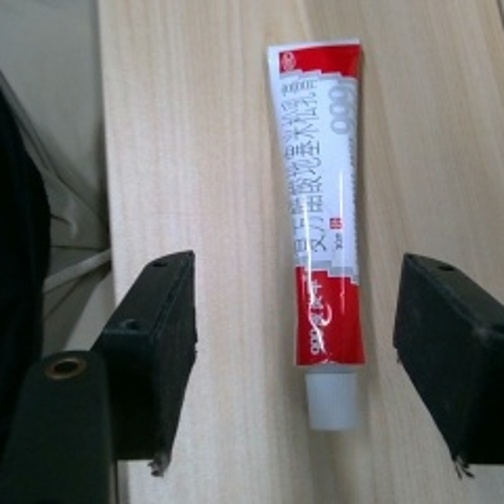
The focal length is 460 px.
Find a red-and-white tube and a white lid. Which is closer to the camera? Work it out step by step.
Red-and-white tube: pixel (316, 68), depth ≈ 16.3 cm
White lid: pixel (330, 387), depth ≈ 13.2 cm
Comparison: 13.2 < 16.3
Closer to the camera: white lid
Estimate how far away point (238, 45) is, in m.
0.179
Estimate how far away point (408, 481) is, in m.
0.141
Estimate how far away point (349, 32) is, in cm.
17.5
